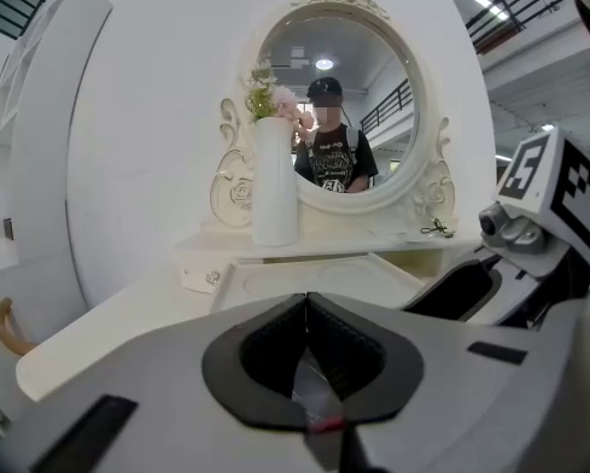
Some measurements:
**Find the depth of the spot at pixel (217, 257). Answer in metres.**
0.302 m

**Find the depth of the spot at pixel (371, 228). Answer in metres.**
0.436 m

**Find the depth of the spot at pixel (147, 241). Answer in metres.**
0.447 m

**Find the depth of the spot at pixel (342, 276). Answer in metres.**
0.254 m

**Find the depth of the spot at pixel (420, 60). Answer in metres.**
0.303 m

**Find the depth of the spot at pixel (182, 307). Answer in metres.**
0.297 m

